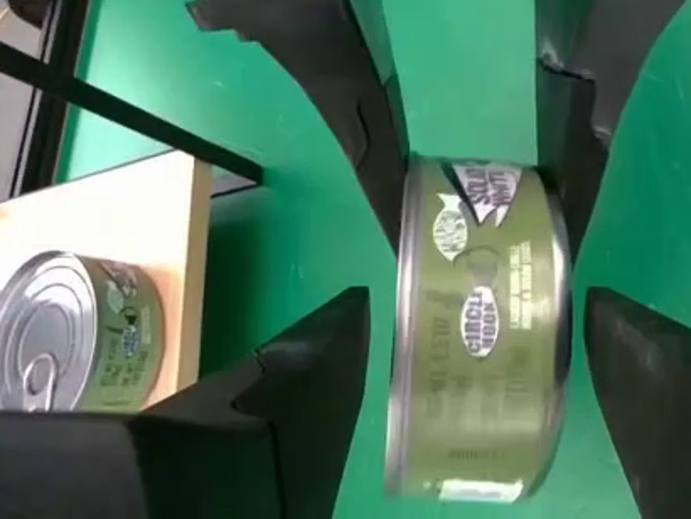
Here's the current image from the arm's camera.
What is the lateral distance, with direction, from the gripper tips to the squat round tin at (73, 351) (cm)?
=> 15.5 cm to the left
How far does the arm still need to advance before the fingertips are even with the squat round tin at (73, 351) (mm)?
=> roughly 93 mm
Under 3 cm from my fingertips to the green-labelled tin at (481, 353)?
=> yes
